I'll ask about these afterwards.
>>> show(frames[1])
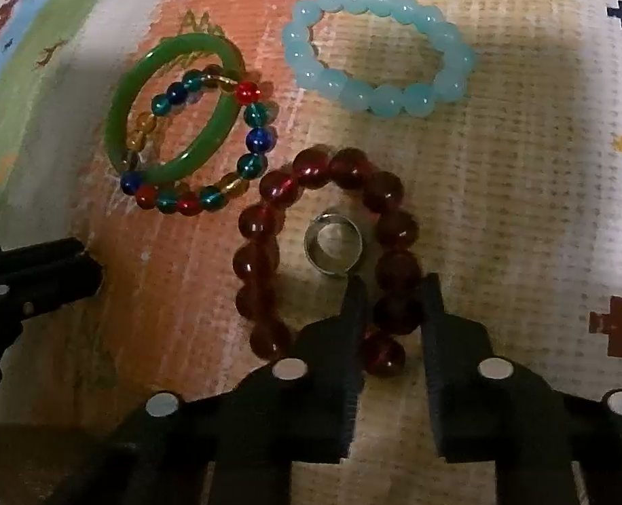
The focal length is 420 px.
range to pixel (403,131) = 12.9 cm
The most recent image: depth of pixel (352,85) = 13.8 cm
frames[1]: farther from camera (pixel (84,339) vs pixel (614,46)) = Pixel (84,339)
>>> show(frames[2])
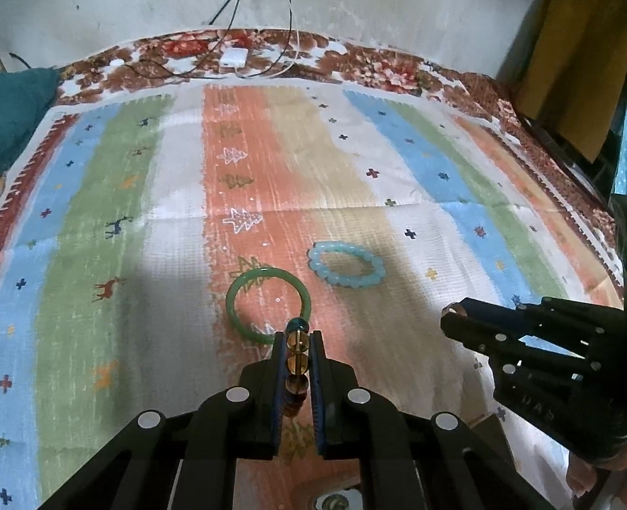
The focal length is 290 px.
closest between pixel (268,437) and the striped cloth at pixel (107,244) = Pixel (268,437)
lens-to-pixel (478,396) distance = 21.4 cm
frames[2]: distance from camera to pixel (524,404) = 8.2 cm
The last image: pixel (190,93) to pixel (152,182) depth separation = 16.6 cm
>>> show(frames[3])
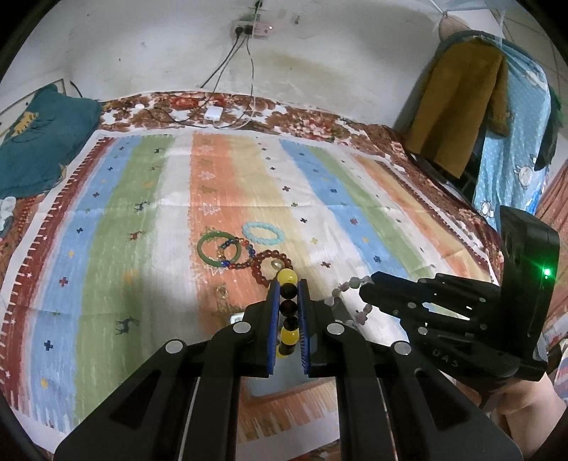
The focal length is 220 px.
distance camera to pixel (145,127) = 60.2 cm
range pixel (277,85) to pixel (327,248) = 93.2 cm
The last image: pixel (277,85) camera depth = 91.4 cm
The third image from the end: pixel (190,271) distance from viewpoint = 14.8 cm
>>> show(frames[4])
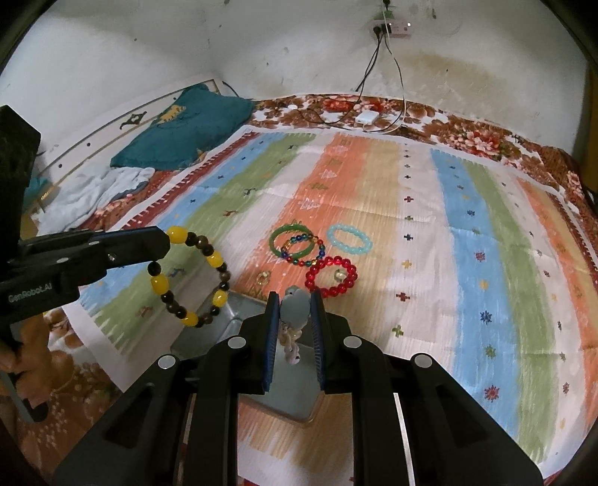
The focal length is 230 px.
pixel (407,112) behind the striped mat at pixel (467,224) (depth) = 40.7 cm
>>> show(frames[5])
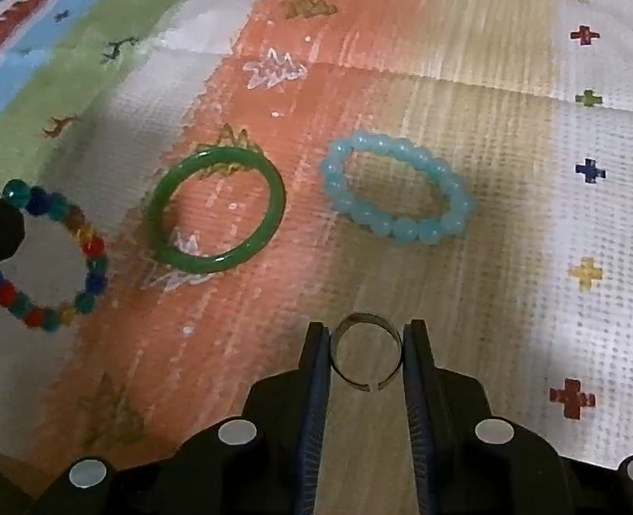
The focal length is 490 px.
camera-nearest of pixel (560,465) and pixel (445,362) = Pixel (560,465)
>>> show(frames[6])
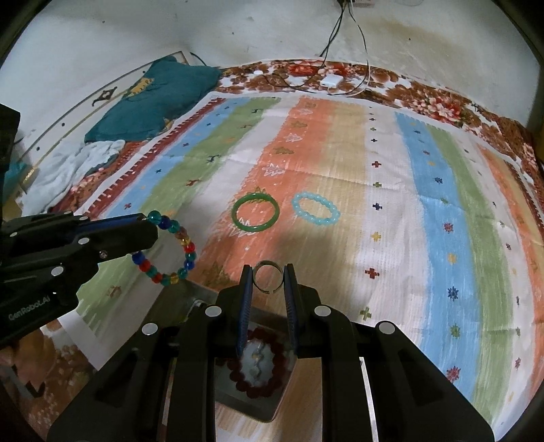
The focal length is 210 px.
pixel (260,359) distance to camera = 18.4 cm
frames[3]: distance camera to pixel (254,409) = 18.3 cm
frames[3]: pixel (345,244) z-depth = 44.1 cm
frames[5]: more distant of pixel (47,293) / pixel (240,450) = Pixel (47,293)
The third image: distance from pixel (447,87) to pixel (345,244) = 125.6 cm
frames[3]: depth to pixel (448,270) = 49.3 cm
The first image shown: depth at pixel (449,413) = 7.1 cm
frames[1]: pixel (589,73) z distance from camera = 10.7 cm
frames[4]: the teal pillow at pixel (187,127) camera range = 68.8 cm
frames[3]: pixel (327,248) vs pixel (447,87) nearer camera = Pixel (327,248)
